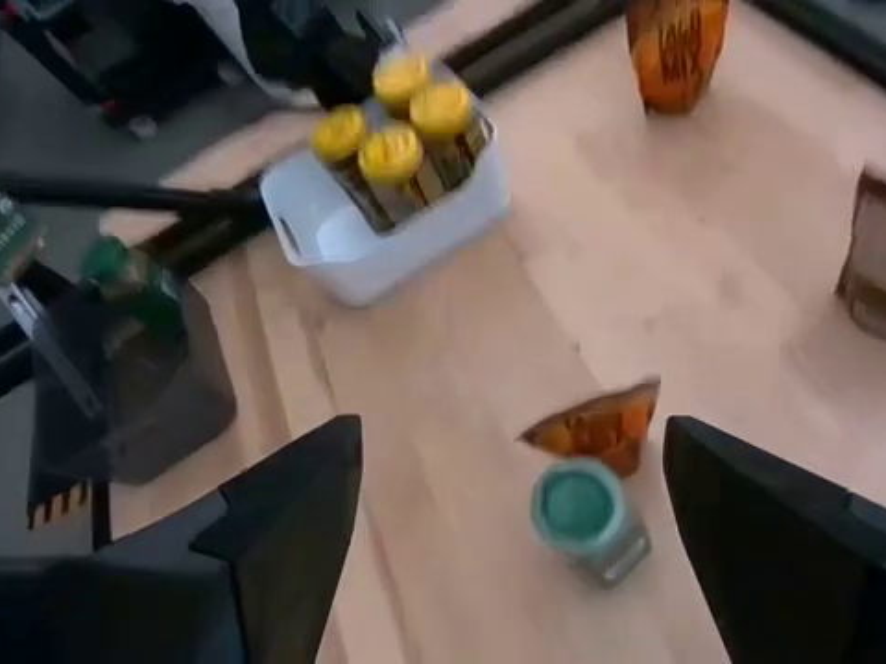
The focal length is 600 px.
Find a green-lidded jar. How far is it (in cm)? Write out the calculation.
Pixel: (587, 522)
Edge pixels: (559, 550), (620, 488)
Span in pixels = √((620 - 559)² + (550 - 488)²) = 87 px
Actual span ≈ 4.0 cm
Depth = focal length · actual span / span in pixels = 600 · 4.0 / 87 = 27.6 cm
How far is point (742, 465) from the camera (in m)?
0.083
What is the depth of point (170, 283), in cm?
55.9
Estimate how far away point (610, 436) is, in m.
0.355
